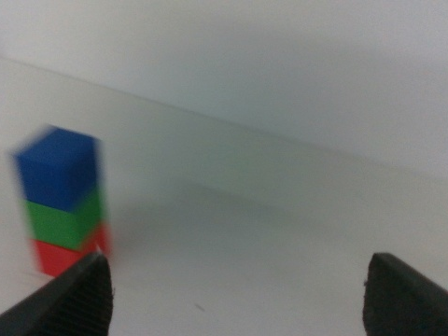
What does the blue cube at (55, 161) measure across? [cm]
7.0cm
